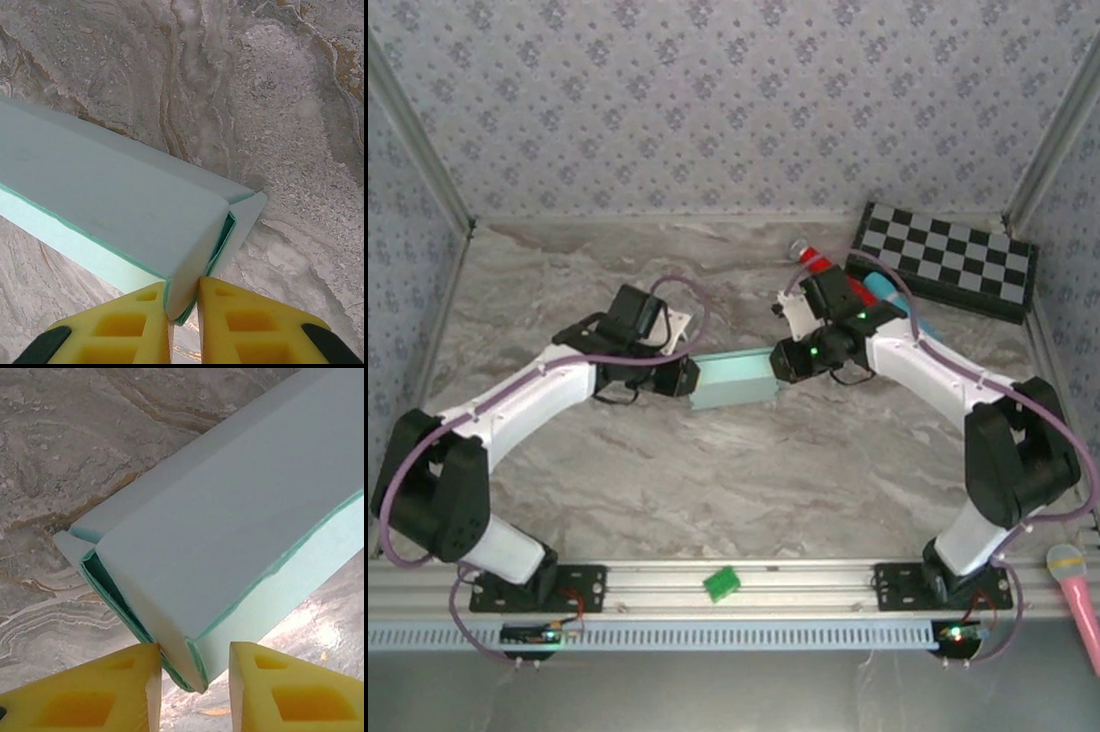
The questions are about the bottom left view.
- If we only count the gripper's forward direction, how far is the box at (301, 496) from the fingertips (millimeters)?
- About 9 millimeters
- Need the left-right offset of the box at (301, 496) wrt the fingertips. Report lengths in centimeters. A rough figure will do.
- 2 centimeters right
